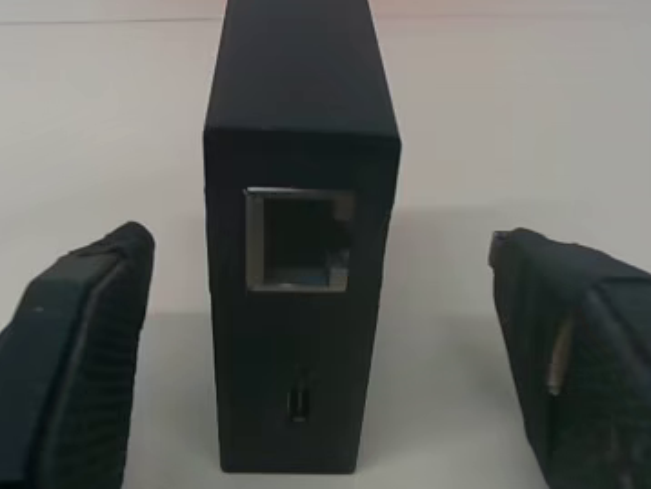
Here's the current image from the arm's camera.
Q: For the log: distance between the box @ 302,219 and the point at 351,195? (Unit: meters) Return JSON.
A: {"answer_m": 0.006}
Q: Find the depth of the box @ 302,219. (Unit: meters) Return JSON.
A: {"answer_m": 0.081}
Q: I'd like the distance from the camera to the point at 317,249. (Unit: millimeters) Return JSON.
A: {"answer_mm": 83}
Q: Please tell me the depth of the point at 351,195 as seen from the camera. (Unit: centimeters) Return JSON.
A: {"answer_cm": 7.9}
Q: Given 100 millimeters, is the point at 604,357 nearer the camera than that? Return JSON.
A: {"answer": true}
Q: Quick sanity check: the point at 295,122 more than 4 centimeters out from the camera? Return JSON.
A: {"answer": true}
